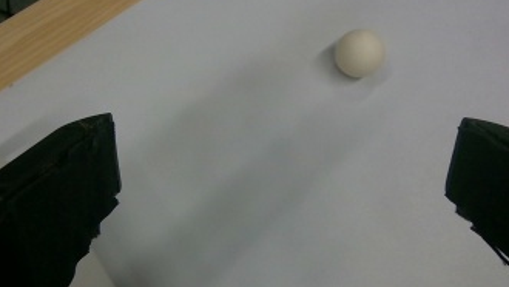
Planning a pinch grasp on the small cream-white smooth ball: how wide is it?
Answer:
about 0.038 meters
